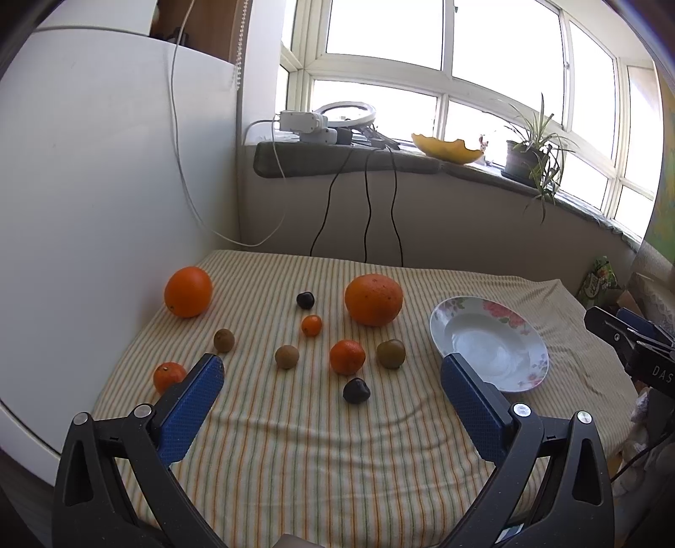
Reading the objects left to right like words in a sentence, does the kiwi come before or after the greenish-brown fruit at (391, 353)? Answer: before
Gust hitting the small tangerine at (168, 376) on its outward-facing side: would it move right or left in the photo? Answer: right
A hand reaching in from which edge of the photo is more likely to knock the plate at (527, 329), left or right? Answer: right
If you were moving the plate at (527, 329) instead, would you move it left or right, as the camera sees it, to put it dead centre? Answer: left
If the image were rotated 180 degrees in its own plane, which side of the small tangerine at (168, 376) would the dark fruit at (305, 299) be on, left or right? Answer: left
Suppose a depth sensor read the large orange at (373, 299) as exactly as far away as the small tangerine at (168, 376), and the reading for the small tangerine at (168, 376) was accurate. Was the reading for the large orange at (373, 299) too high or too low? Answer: too low
